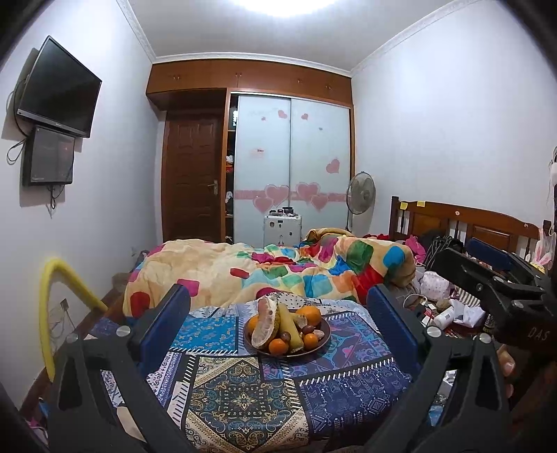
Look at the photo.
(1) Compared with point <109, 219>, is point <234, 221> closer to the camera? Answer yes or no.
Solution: no
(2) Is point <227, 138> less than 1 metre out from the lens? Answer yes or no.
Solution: no
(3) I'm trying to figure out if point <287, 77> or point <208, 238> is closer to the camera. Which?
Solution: point <287, 77>
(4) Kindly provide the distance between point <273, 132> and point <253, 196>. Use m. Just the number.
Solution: 0.76
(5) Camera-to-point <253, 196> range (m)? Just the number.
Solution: 2.31
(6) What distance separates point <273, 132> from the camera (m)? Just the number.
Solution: 2.24
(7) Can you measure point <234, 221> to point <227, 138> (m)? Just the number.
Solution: 0.91
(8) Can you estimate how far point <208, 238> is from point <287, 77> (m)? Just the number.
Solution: 2.31
